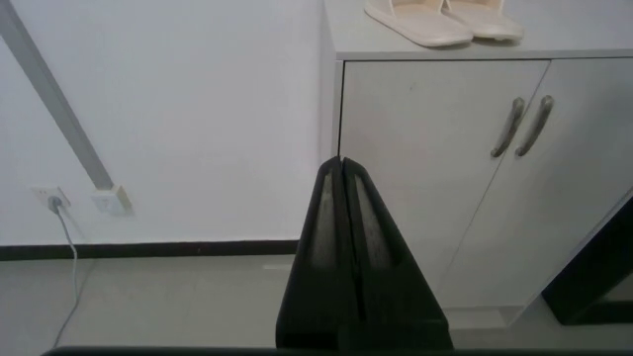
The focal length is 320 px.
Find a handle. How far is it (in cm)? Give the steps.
Position in the image: (546, 107)
Edge pixels: (520, 157), (550, 97)
Span in the image = √((550 − 520)² + (157 − 97)²) = 67 px
Actual span ≈ 7.6 cm
Depth = focal length × actual span / span in the image = 320 × 7.6 / 67 = 36.3 cm
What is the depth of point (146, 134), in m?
0.62
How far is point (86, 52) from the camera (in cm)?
52.0
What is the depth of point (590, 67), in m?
0.34
